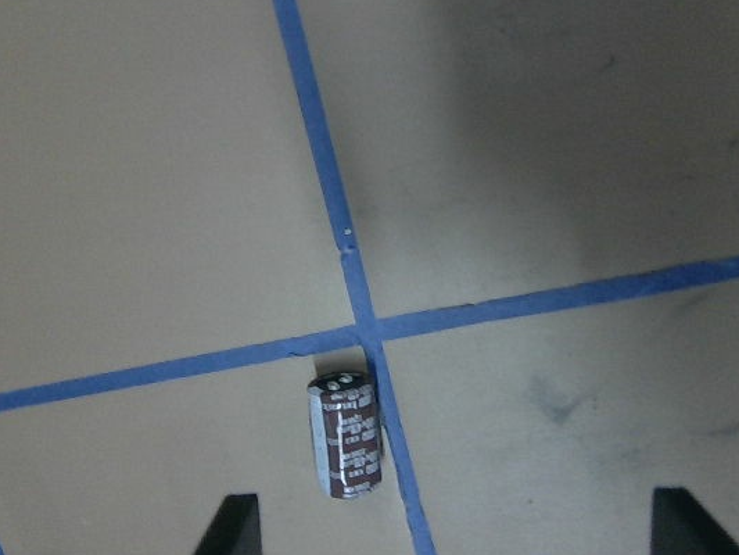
When point x=660, y=469 and point x=53, y=426 are compared by distance to the camera, the closer is point x=660, y=469.
When point x=448, y=131 and point x=265, y=477 are compared by distance to the camera, the closer is point x=448, y=131.
Point x=526, y=480 is at a depth of 30.6cm.
The range from the camera to point x=344, y=147 is 28.6cm.
The distance from the camera to point x=595, y=144 is 26.8cm.
